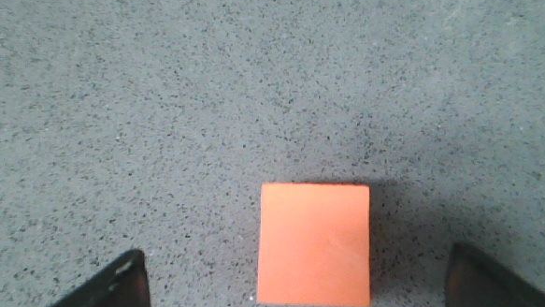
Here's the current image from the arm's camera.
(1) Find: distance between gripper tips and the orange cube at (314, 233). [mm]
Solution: 128 mm in a straight line.
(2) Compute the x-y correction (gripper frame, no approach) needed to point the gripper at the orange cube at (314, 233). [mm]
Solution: Go 6 mm to the right and 54 mm down.
